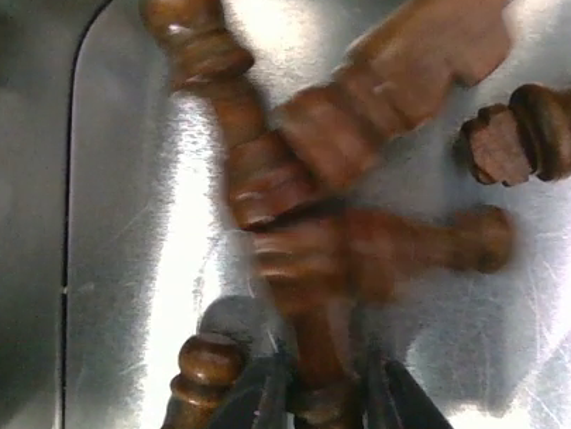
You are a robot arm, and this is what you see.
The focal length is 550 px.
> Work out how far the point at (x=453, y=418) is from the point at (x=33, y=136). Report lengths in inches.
Roughly 3.5 in.
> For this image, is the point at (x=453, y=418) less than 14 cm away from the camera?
Yes
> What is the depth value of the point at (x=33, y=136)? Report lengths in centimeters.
9.2 cm from the camera.
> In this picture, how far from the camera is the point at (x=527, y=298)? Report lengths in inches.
Depth: 3.8 in.
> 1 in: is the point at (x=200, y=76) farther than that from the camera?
Yes
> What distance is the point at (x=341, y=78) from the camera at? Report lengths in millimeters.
Depth: 82 mm.
